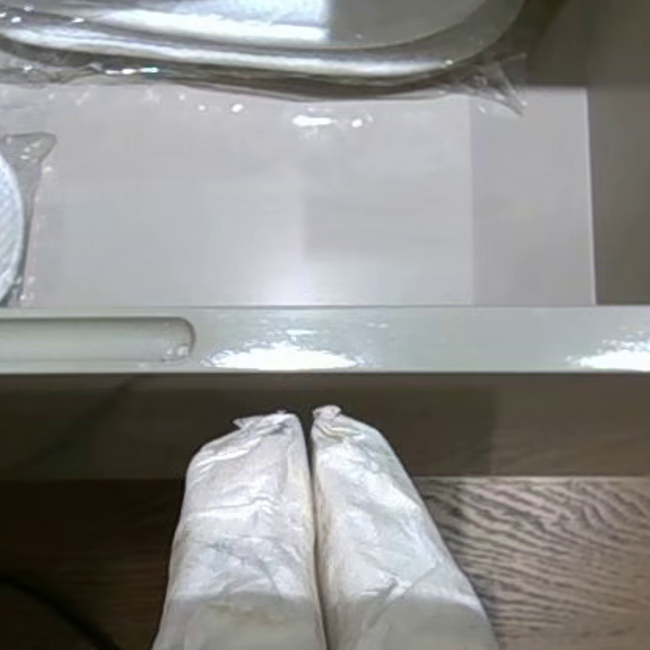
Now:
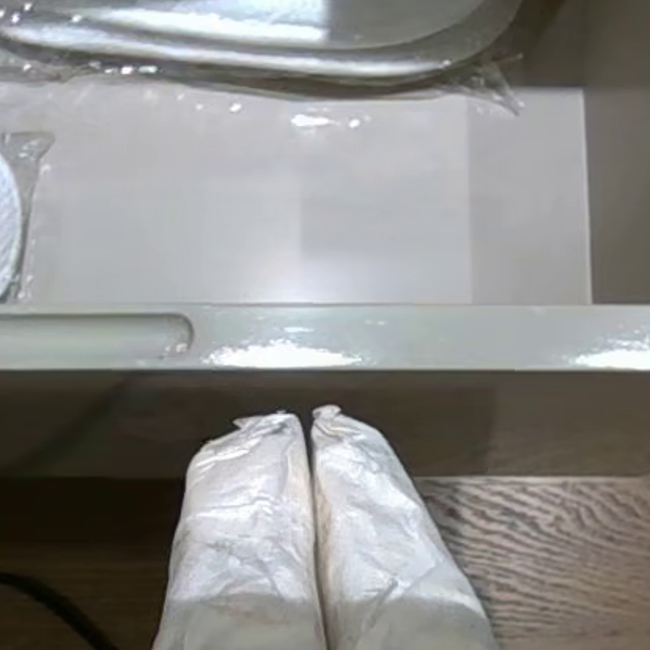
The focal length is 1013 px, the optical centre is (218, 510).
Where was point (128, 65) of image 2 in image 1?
[129, 66]
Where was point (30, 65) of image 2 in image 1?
[31, 66]
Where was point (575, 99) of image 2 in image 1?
[578, 98]
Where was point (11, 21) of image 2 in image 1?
[12, 22]
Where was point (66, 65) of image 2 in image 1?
[68, 66]
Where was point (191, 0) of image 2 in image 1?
[192, 1]
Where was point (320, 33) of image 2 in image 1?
[321, 33]
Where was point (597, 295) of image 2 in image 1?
[600, 296]
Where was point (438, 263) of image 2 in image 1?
[441, 263]
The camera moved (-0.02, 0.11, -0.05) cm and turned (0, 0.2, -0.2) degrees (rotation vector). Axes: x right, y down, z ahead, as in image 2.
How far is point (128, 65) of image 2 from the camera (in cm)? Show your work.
In image 1: (129, 66)
Lens distortion: small
With the camera's turn undone = (129, 66) rotated by (0, -0.2, 0.2) degrees = (127, 66)
Shift in x = 127 - 128 = -1 px, too small to triangulate
Depth by eye ≈ 49.2 cm
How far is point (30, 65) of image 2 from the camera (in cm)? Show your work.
In image 1: (31, 66)
Lens distortion: small
With the camera's turn undone = (31, 66) rotated by (0, -0.2, 0.2) degrees = (29, 65)
Shift in x = 29 - 30 = -1 px, too small to triangulate
Depth by eye ≈ 49.4 cm
